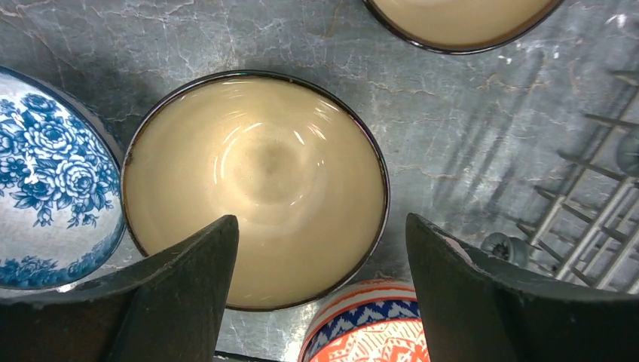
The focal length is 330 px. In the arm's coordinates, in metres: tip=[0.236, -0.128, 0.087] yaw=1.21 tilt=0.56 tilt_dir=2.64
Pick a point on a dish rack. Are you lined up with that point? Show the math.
Dish rack: at (591, 258)
Where the gripper would land: (312, 179)
Error right in the picture ≈ 0.231 m
Error up in the picture ≈ -0.083 m
Picture right, in the arm's axes = (cos(yaw), sin(yaw)) = (cos(1.21), sin(1.21)) = (0.353, 0.936)
Picture up, in the arm's axes = (-sin(yaw), cos(yaw)) = (-0.936, 0.353)
Move = error right × picture right + error up × picture up = 0.231 × (0.353, 0.936) + (-0.083) × (-0.936, 0.353) = (0.159, 0.187) m
New position = tip + move = (0.236, -0.128) + (0.159, 0.187) = (0.395, 0.059) m
Distance to move = √(0.159² + 0.187²) = 0.245 m
Lined up (within 0.02 m)? 0.245 ≥ 0.02, so no
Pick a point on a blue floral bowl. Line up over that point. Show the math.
Blue floral bowl: at (60, 148)
Where the gripper would land: (312, 179)
Error right in the picture ≈ -0.153 m
Error up in the picture ≈ 0.023 m
Picture right, in the arm's axes = (cos(yaw), sin(yaw)) = (cos(1.21), sin(1.21)) = (0.353, 0.936)
Picture up, in the arm's axes = (-sin(yaw), cos(yaw)) = (-0.936, 0.353)
Move = error right × picture right + error up × picture up = -0.153 × (0.353, 0.936) + 0.023 × (-0.936, 0.353) = (-0.076, -0.135) m
New position = tip + move = (0.236, -0.128) + (-0.076, -0.135) = (0.160, -0.263) m
Distance to move = √((-0.076)² + (-0.135)²) = 0.155 m
Lined up to begin with (within 0.02 m)? 0.155 ≥ 0.02, so no
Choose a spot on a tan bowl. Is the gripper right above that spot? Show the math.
Tan bowl: at (254, 148)
Where the gripper would land: (312, 179)
Error right in the picture ≈ -0.037 m
Error up in the picture ≈ 0.020 m
Picture right, in the arm's axes = (cos(yaw), sin(yaw)) = (cos(1.21), sin(1.21)) = (0.353, 0.936)
Picture up, in the arm's axes = (-sin(yaw), cos(yaw)) = (-0.936, 0.353)
Move = error right × picture right + error up × picture up = -0.037 × (0.353, 0.936) + 0.020 × (-0.936, 0.353) = (-0.032, -0.028) m
New position = tip + move = (0.236, -0.128) + (-0.032, -0.028) = (0.204, -0.156) m
Distance to move = √((-0.032)² + (-0.028)²) = 0.043 m
Lined up (within 0.02 m)? 0.043 ≥ 0.02, so no
